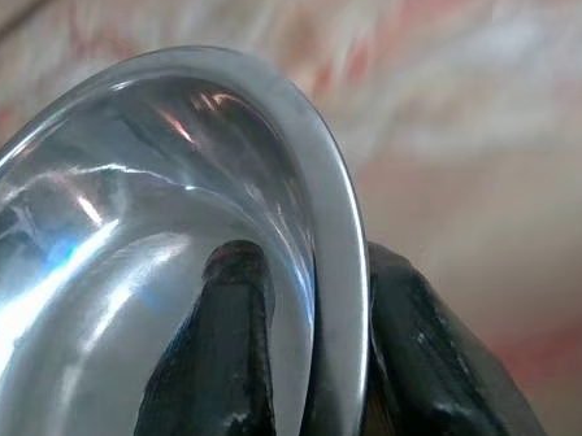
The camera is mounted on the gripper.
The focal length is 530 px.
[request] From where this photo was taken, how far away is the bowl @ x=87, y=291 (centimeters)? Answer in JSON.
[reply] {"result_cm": 17}
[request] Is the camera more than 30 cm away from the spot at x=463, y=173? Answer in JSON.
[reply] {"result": false}
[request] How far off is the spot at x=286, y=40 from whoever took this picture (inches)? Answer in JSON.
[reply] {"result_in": 11}
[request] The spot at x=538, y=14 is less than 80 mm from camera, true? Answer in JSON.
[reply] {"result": false}
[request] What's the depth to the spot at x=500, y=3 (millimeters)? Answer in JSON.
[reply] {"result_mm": 208}
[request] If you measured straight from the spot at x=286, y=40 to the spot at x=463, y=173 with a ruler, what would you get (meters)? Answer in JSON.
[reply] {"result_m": 0.15}
